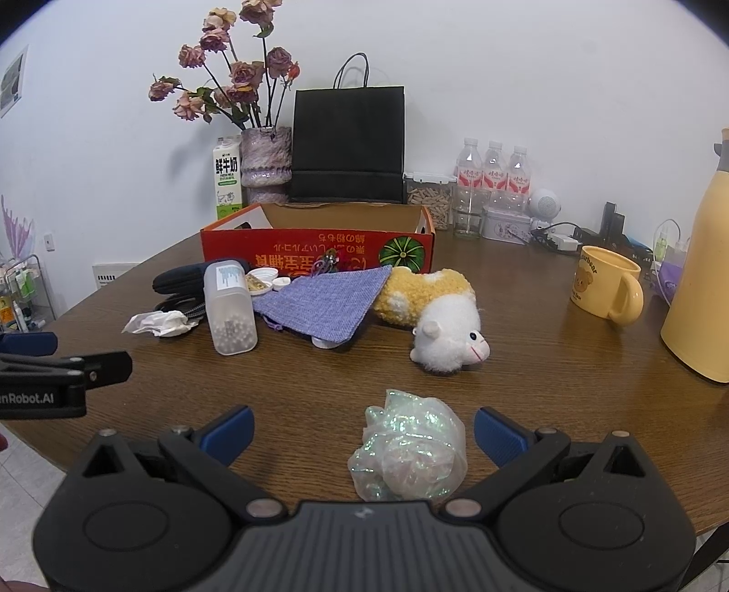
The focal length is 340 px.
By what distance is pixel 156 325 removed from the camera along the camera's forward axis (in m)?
0.30

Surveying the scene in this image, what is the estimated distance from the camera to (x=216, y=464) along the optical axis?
0.07 metres

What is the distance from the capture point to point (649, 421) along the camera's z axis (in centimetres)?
21.3

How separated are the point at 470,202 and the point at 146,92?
105.7cm

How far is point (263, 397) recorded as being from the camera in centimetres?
25.1

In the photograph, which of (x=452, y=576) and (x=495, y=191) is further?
(x=495, y=191)

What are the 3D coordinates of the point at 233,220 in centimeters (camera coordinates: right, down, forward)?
(-22.3, -18.5, 52.5)

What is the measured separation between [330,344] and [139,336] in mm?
224

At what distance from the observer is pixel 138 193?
2.952 feet

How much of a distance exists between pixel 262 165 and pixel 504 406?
72.3 centimetres

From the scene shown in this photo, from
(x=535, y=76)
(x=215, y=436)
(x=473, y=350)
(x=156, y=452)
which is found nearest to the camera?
(x=156, y=452)

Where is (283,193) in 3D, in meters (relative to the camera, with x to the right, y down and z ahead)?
(-0.200, -0.332, 0.766)

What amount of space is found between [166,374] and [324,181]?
590mm

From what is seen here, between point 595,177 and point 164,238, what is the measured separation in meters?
1.32

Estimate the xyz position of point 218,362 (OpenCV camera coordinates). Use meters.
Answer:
(-0.133, 0.031, 0.286)

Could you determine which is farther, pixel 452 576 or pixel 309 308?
pixel 309 308

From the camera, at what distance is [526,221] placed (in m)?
0.66

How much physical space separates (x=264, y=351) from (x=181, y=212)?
87.7 centimetres

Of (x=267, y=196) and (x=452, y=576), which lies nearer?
(x=452, y=576)

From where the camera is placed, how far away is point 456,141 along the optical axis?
718 mm

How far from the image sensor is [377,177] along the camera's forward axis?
69.0cm

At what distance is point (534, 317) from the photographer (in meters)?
0.38

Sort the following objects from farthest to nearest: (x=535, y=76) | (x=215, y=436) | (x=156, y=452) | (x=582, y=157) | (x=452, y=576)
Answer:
(x=582, y=157) > (x=535, y=76) > (x=215, y=436) > (x=156, y=452) > (x=452, y=576)
